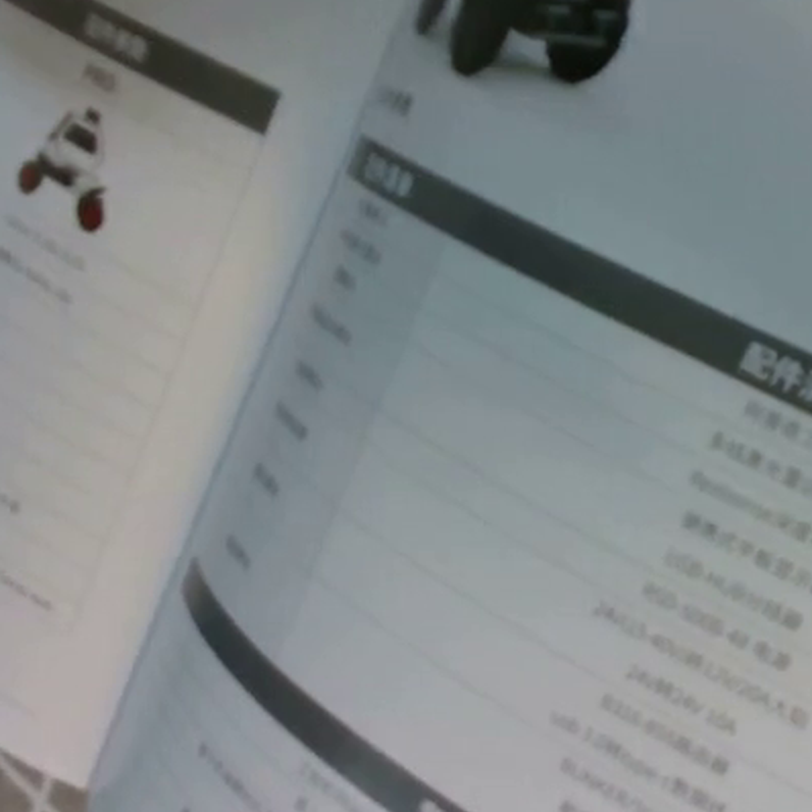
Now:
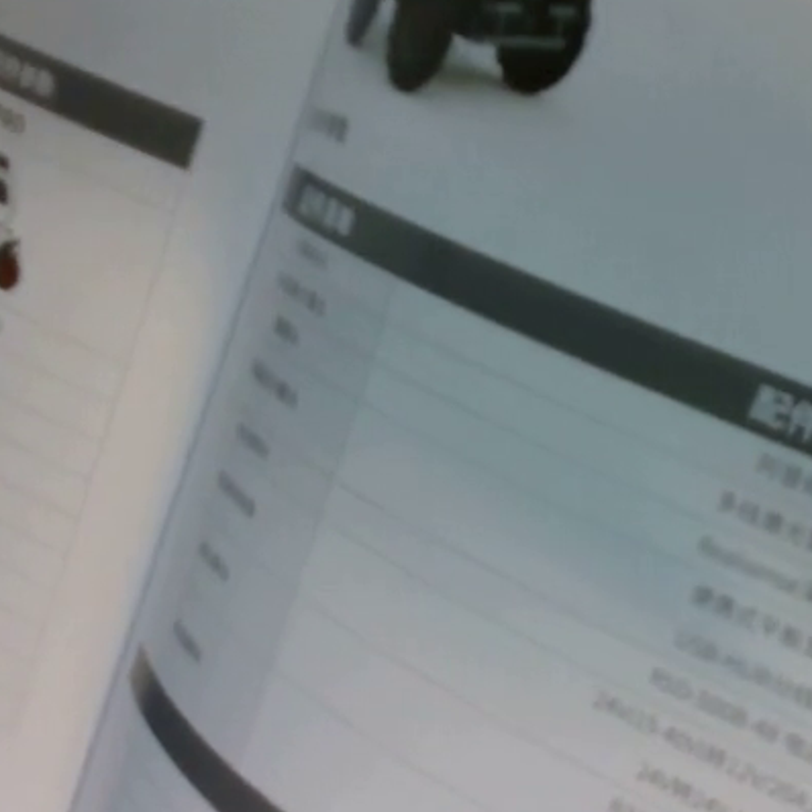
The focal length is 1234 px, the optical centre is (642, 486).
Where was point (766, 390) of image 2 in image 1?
[755, 347]
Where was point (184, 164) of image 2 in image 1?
[262, 129]
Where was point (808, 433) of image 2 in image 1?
[788, 385]
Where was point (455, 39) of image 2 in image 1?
[511, 33]
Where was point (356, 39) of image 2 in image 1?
[423, 29]
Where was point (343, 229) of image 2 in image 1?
[402, 192]
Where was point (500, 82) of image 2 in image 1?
[548, 72]
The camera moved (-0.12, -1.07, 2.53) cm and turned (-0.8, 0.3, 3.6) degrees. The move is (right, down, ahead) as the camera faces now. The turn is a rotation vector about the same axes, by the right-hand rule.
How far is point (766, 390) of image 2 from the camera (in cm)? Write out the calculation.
Same point in image 1: (755, 347)
Lens distortion: small
Corrected for the turn = (755, 347) rotated by (0.8, -0.3, -3.6) degrees = (739, 323)
Shift in y = 323 - 390 = -67 px
Pixels from centre = 323 - 486 = -163 px
Depth = (focal length × move down - pixels from centre × move ahead) / shift = (1234 × (-1.07) - (-163) × 2.53) / (-67) = (-1320.38 - (-412.39)) / (-67) = -907.99 / (-67) = 13.6 cm
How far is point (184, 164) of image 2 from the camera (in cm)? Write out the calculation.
Same point in image 1: (262, 129)
Lens distortion: small
Corrected for the turn = (262, 129) rotated by (0.8, -0.3, -3.6) degrees = (231, 135)
Shift in x = 231 - 184 = 47 px
Pixels from centre = 231 - 642 = -411 px
Depth = (focal length × move right - pixels from centre × move ahead) / shift = (1234 × (-0.12) - (-411) × 2.53) / 47 = (-148.08 - (-1039.83)) / 47 = 891.75 / 47 = 19.0 cm
